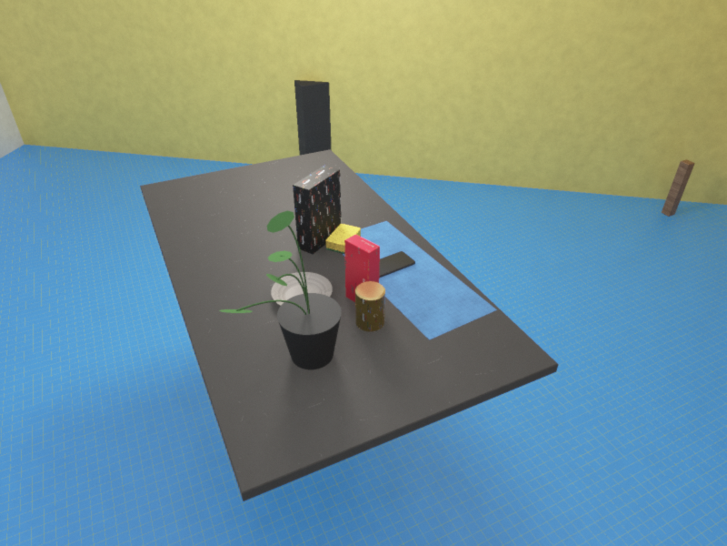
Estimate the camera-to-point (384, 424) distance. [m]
1.14m.
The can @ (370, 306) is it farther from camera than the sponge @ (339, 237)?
Nope
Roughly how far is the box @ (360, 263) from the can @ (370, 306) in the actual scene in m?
Close to 0.12m.
